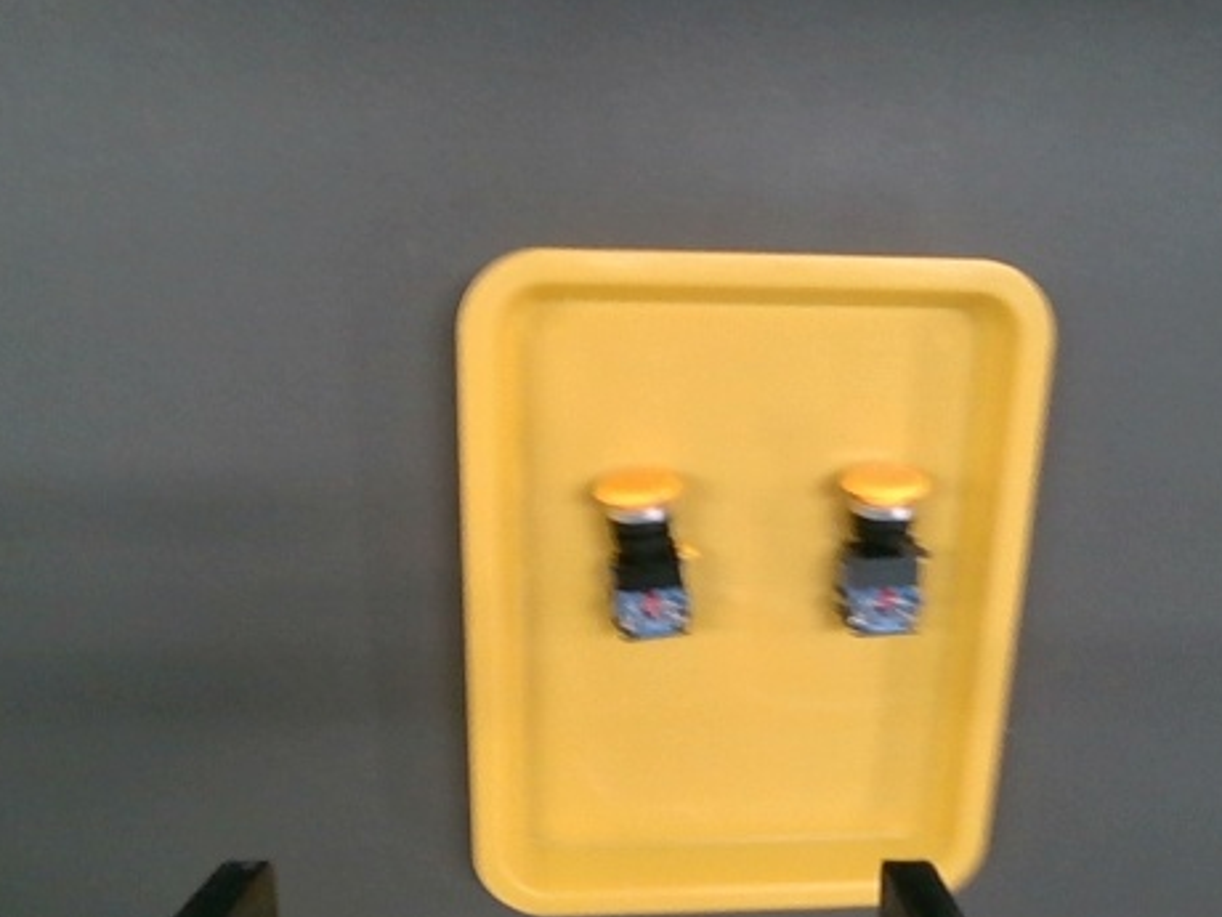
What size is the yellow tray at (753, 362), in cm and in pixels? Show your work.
Physical size ≈ 33.8 cm
Opposite edges: (755, 253), (755, 910)
Apparent size = 910 - 253 = 657 px
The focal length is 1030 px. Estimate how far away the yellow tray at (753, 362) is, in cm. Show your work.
Distance from the camera = focal length * physical size / apparent size = 1030 * 33.8 / 657 = 53.0 cm
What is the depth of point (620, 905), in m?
0.54
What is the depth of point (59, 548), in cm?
49.4
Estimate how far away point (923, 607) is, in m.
0.53
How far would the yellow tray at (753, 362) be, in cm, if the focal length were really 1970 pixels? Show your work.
Distance from the camera = focal length * physical size / apparent size = 1970 * 33.8 / 657 = 101.3 cm
